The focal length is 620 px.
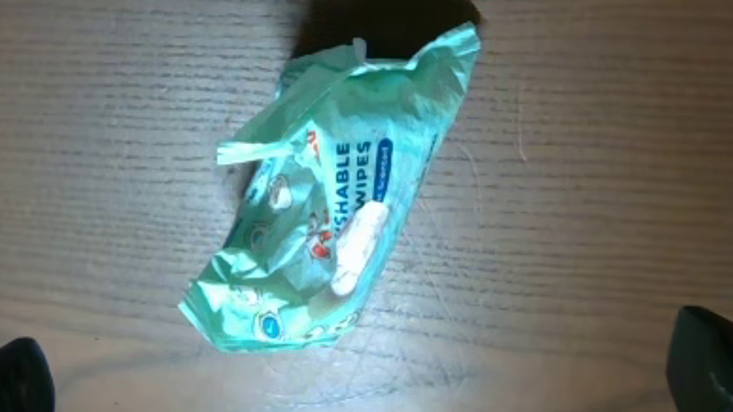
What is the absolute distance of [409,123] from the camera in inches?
6.43

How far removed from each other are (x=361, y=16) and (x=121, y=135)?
0.093m

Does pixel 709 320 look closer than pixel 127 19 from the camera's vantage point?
Yes

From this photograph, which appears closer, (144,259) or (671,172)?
(671,172)

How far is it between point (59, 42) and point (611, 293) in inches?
8.35

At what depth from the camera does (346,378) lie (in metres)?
0.265

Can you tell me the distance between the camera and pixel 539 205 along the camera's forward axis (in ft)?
0.703

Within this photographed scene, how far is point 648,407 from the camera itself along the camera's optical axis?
263mm

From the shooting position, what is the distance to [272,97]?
197mm

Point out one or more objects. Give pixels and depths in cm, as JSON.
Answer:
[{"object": "packet", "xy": [331, 193], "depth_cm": 15.9}]

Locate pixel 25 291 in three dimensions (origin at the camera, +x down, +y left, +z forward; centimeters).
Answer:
(3.5, 14.0, 24.8)

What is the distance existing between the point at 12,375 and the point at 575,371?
8.62 inches

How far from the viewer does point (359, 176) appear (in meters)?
0.160

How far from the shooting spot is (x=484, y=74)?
7.48 inches

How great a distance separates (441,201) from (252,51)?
82 millimetres

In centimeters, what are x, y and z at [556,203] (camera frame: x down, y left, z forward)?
(-0.1, -6.5, 21.3)

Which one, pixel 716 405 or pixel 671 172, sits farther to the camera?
pixel 671 172

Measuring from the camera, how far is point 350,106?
15.5cm
